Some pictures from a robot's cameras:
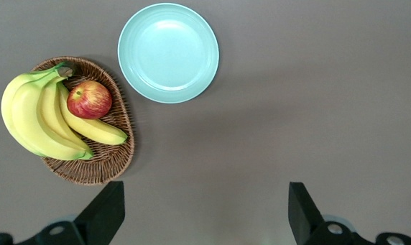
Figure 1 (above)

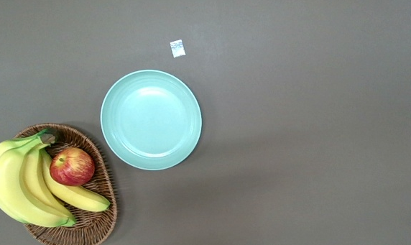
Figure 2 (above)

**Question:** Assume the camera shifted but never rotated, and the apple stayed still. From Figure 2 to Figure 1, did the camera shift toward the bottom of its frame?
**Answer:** yes

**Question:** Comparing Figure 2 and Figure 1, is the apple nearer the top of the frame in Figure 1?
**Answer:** yes

